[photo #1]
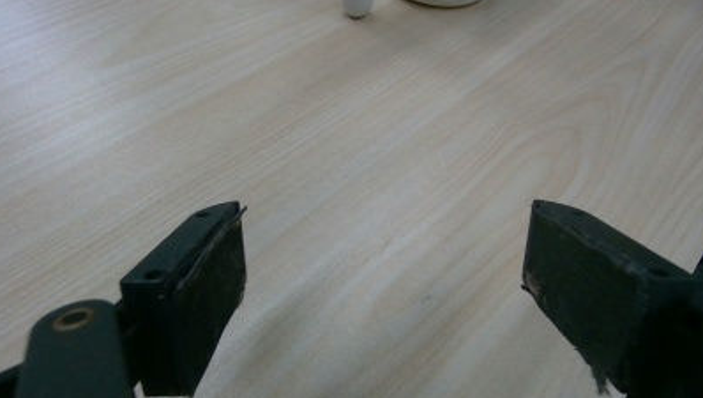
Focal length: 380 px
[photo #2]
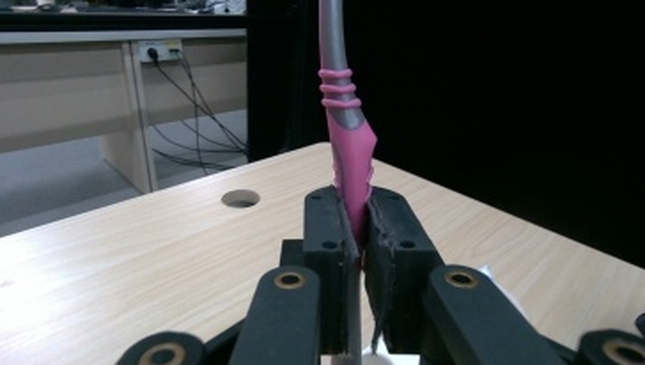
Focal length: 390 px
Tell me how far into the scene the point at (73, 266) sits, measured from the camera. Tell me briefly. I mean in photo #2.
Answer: 0.36 meters or so.
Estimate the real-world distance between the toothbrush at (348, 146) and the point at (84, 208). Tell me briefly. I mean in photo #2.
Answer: That's roughly 1.92 meters.
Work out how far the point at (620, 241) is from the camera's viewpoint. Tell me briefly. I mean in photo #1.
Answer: About 0.07 meters from the camera.
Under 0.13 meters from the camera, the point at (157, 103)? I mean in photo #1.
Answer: no
